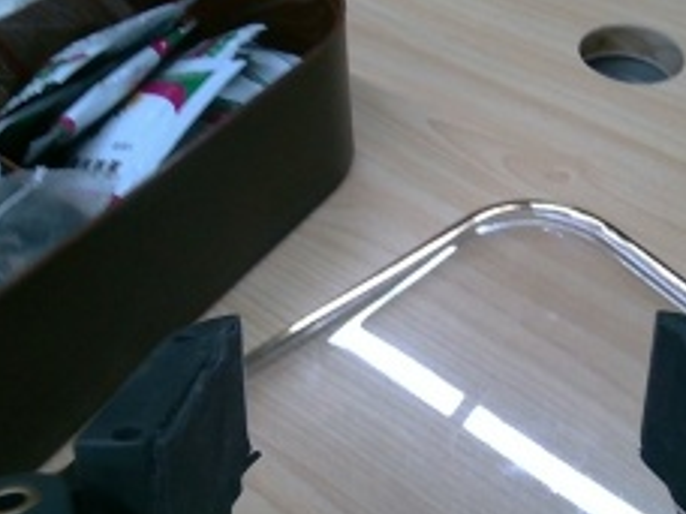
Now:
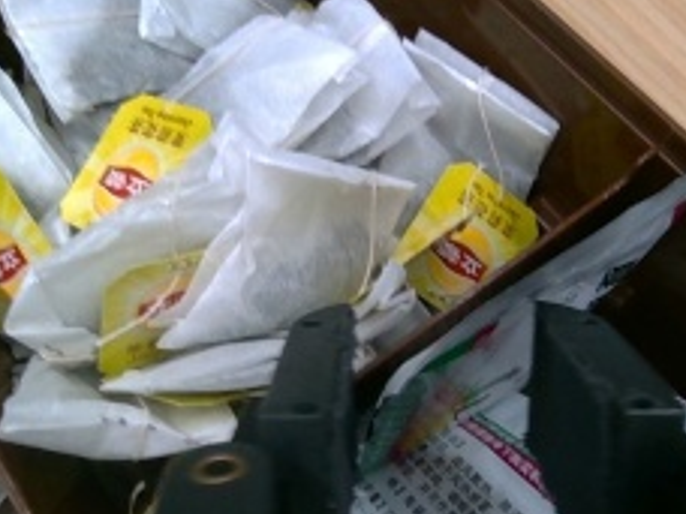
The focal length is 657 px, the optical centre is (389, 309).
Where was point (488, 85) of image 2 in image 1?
out of view
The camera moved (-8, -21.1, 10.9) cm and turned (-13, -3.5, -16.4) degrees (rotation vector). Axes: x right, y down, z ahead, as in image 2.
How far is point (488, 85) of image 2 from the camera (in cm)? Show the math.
Match in image 1: out of view, so can't triangulate
Depth: about 14.2 cm
